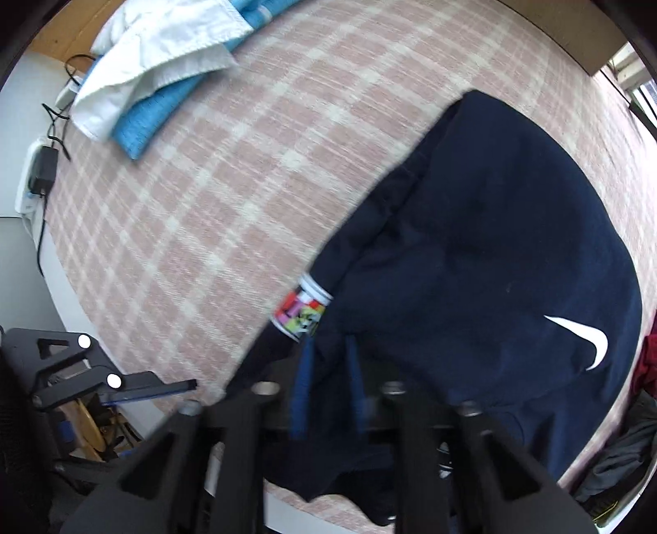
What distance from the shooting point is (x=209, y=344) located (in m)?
0.17

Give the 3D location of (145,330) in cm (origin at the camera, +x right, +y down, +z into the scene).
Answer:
(-16.0, 4.8, 17.7)

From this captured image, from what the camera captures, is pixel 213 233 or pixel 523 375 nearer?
pixel 523 375

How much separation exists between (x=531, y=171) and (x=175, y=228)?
0.26m

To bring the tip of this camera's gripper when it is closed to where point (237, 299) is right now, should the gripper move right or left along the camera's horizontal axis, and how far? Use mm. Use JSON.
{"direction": "left", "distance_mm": 61}

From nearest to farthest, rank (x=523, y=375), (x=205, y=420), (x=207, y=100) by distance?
(x=205, y=420) → (x=523, y=375) → (x=207, y=100)

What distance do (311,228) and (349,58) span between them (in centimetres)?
13.8

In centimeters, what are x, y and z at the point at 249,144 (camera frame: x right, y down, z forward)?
(-5.4, -9.1, 15.4)

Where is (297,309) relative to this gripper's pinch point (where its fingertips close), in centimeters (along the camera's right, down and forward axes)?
(-1.8, -1.8, 1.0)

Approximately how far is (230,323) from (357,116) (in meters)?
0.16

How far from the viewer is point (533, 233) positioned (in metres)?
0.11

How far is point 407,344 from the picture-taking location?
12.5 centimetres

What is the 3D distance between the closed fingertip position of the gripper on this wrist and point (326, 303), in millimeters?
22

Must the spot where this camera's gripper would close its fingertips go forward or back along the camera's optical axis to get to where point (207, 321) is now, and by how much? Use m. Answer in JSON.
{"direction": "forward", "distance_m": 0.037}

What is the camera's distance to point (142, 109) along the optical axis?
151mm

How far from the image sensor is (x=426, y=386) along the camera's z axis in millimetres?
120

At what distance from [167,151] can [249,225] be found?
0.11 meters

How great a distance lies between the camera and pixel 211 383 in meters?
0.17

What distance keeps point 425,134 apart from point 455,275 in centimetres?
9.0

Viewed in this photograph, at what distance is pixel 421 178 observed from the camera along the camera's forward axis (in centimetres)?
13.1

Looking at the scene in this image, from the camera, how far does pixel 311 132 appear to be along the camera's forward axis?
14.7 cm

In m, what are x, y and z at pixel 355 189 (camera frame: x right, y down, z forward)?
(0.017, -0.052, 0.146)

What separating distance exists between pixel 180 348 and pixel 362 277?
0.15m

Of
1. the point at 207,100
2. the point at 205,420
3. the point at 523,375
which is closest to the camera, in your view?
the point at 205,420

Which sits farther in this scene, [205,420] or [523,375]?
[523,375]

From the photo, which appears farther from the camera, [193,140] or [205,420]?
[193,140]

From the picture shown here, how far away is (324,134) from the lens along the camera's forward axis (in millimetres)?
146
